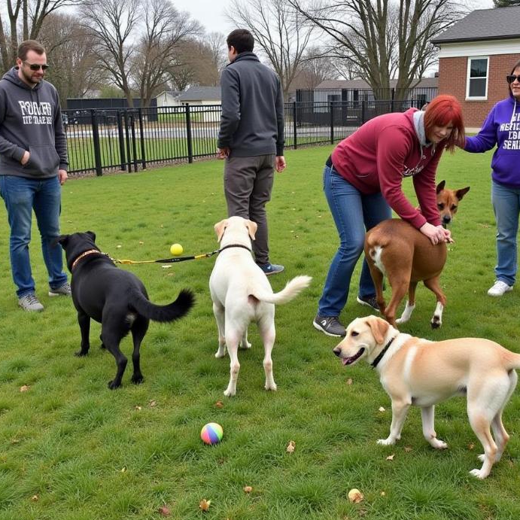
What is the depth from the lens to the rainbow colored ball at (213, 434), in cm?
286.1
